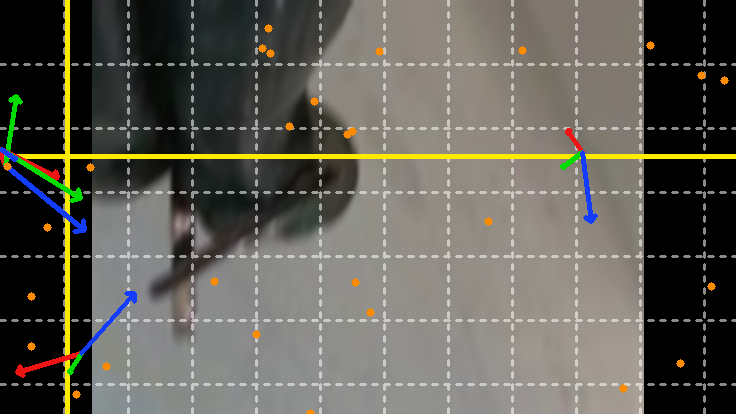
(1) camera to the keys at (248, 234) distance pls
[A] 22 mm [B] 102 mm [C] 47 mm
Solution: B
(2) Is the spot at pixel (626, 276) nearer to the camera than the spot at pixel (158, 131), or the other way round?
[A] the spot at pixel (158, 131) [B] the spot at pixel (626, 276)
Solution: A
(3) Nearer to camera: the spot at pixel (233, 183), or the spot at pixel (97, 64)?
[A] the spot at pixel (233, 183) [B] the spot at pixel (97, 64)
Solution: B
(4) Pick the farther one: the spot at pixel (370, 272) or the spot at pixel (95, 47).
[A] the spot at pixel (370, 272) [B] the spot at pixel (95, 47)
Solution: A
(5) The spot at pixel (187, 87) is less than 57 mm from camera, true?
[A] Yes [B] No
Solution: B
